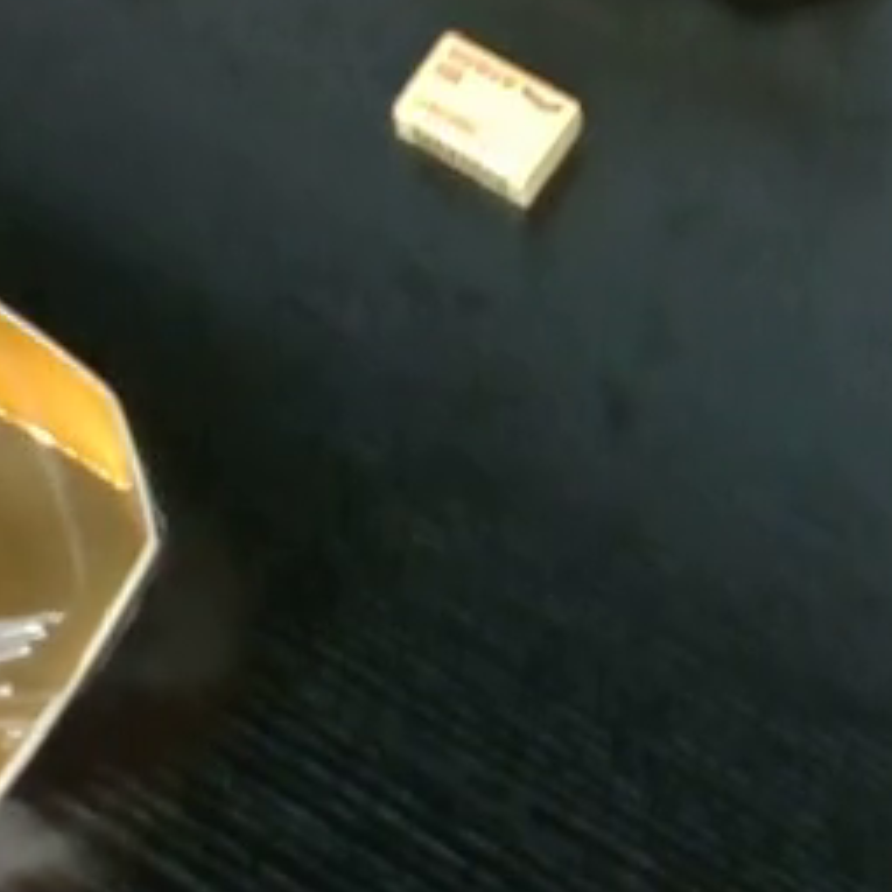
[request] Quick one: is the eraser under 4 cm wide?
[reply] Yes
[request] If you measured the eraser with a tape, what would you get along its longest side, in centimetres? A rough figure will do.
[reply] 3
[request] How far does the eraser lie from the point of view of this shot, in centimetres? A rough figure will do.
[reply] 42
